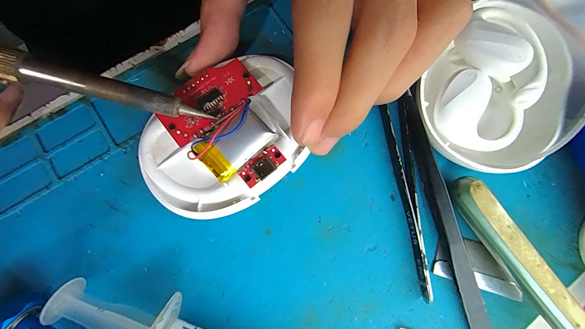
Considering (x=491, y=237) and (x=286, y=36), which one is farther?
(x=286, y=36)

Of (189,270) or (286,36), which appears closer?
(189,270)

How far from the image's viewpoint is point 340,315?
0.11 metres

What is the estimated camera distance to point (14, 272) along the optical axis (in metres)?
0.10

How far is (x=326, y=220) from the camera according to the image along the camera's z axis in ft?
0.37

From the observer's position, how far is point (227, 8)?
4.27 inches

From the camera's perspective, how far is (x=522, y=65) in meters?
0.10

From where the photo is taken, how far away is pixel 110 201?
0.369 feet

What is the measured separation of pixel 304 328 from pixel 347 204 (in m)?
0.05

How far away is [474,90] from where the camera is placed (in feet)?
0.36

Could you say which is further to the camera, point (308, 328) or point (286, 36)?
point (286, 36)

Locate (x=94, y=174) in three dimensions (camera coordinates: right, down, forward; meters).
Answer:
(-0.090, 0.005, 0.114)

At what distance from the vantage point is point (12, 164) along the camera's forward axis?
11.4 cm

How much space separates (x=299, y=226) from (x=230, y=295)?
1.59 inches

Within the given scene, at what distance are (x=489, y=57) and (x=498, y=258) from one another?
0.09 metres

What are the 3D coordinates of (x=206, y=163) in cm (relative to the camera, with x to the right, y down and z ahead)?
(-3.5, -0.1, 10.3)

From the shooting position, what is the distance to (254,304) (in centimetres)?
10.5

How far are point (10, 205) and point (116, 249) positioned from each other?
2.02 inches

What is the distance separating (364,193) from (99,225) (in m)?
0.12

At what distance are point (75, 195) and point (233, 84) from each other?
0.282 ft

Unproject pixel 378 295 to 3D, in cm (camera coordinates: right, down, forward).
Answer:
(3.7, 5.6, 10.8)
